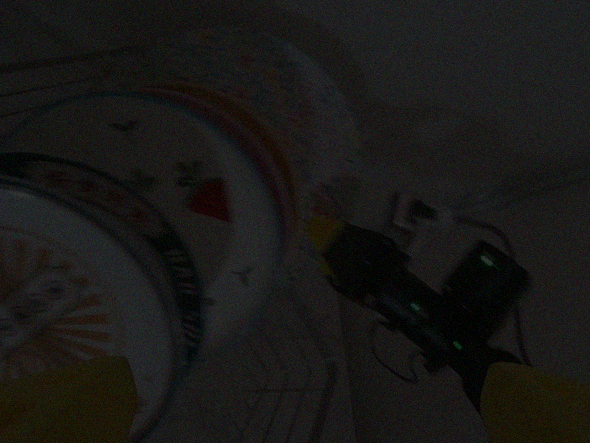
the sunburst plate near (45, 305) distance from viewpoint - 23 cm
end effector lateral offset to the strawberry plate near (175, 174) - left 9 cm
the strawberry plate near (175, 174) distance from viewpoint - 29 cm
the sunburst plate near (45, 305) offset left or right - left 14 cm
